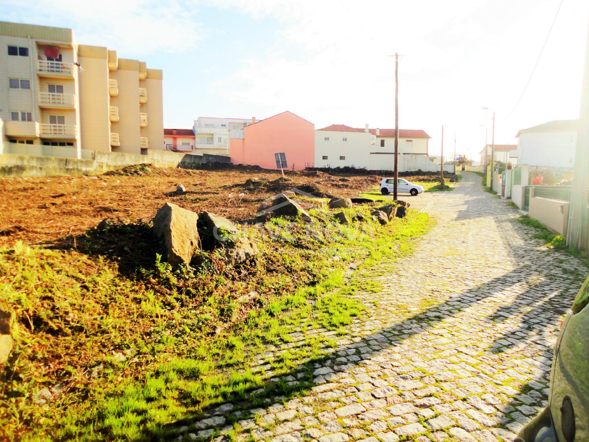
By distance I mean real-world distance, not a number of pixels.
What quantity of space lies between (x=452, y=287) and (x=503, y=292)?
2.91 ft

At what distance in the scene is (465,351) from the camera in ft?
15.0

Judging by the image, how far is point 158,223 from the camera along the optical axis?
20.7 ft

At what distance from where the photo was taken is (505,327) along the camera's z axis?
5.34 meters

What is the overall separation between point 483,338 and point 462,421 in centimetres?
209

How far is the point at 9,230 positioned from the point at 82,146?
113 feet

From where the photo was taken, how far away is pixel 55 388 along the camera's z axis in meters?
3.43

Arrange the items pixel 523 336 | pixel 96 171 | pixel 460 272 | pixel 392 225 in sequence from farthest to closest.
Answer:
pixel 96 171 → pixel 392 225 → pixel 460 272 → pixel 523 336

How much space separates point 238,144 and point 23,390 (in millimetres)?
48769

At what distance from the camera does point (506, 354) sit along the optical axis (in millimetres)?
4488

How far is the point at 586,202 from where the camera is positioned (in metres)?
10.6

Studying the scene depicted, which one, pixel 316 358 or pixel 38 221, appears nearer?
pixel 316 358

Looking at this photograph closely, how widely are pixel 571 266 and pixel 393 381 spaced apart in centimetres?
771

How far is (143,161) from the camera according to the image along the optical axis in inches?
1035

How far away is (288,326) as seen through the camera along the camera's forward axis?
532 cm

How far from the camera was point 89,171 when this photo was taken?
18922 mm

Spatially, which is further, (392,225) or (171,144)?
(171,144)

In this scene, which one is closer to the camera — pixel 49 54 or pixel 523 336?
pixel 523 336

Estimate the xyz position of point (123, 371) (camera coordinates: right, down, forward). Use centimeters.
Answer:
(-180, 158, 385)

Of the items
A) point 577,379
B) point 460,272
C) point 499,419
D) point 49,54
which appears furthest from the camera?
point 49,54

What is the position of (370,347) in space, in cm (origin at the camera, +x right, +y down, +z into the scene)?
(97, 161, 468)

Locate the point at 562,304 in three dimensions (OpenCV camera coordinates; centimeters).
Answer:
(457, 142, 626)

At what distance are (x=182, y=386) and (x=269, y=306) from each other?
249 centimetres
